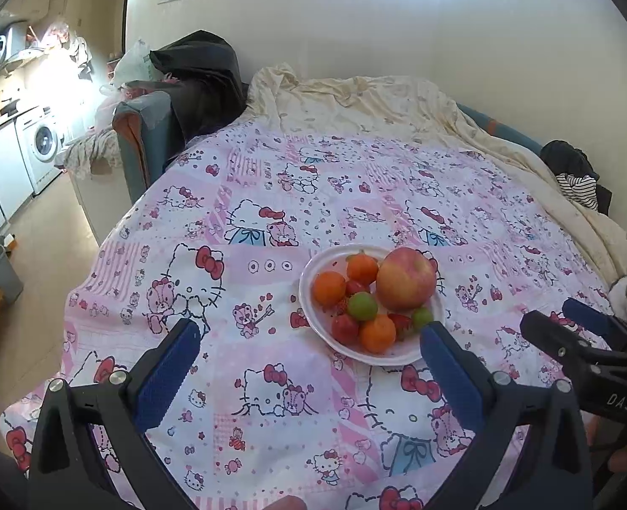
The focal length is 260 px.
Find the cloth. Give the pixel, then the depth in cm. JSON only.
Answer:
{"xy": [266, 399], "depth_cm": 21.2}

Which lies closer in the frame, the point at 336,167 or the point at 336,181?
the point at 336,181

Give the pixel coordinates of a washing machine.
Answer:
(44,143)

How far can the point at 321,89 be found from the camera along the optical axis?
1222 millimetres

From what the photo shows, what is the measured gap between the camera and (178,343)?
0.292ft

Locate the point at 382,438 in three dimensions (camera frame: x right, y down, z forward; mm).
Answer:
(65, 170, 192)

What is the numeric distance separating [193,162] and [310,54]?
1.305 meters

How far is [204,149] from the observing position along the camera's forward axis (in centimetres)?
47.4

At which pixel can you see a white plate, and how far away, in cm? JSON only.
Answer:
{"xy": [308, 291], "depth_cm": 32.0}

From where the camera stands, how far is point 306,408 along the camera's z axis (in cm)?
21.8

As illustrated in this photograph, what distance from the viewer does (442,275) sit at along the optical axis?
378 millimetres

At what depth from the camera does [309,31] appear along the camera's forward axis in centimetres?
112.4

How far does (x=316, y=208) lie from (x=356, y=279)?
18.4cm

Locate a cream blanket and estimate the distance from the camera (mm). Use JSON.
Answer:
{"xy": [371, 103], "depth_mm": 1222}

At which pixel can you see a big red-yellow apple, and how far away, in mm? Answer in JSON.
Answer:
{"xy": [407, 278], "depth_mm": 296}

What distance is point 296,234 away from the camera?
39.5 cm

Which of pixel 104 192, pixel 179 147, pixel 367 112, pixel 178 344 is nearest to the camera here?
pixel 178 344

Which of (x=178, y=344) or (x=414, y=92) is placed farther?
(x=414, y=92)

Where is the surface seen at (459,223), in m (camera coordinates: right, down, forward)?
(0.310, -0.065, 0.486)

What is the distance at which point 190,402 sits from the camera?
0.631 ft

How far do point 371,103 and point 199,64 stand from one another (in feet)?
2.968

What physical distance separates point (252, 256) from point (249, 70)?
1.421m
